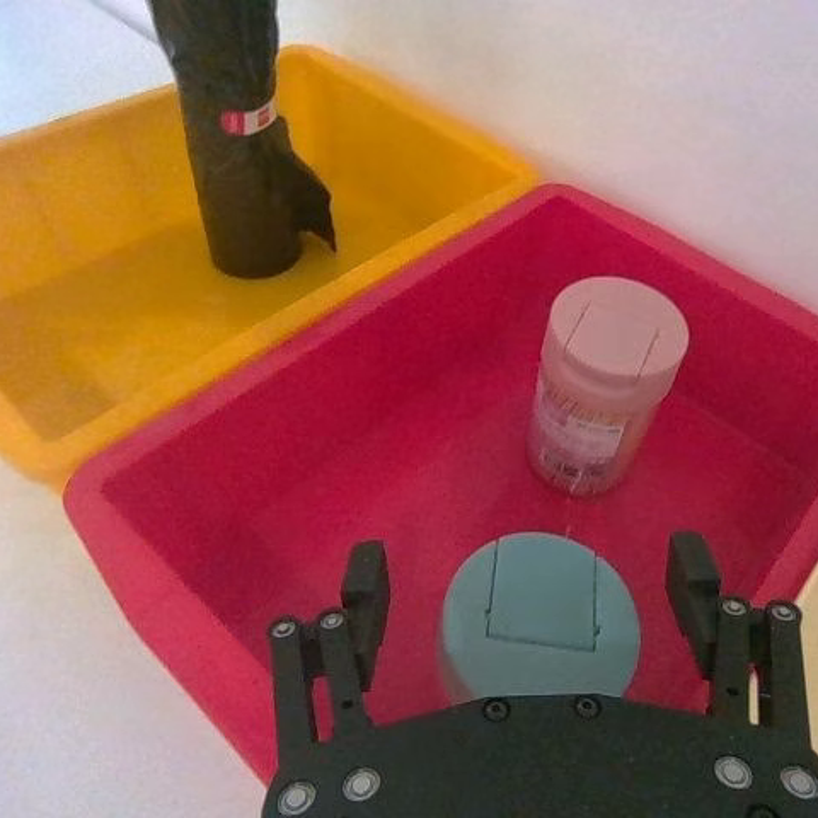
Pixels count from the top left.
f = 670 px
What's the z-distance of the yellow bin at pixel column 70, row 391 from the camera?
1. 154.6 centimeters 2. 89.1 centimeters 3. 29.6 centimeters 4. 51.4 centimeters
3.

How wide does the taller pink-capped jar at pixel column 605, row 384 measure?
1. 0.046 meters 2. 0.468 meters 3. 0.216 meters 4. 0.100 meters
1.

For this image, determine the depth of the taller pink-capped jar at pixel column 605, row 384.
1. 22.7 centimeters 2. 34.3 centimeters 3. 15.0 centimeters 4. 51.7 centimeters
1.

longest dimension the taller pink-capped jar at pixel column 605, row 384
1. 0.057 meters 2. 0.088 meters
2.

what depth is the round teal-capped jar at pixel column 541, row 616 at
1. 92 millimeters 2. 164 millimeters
2.

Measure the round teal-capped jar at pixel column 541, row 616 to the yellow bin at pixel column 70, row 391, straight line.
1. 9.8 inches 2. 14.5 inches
1.

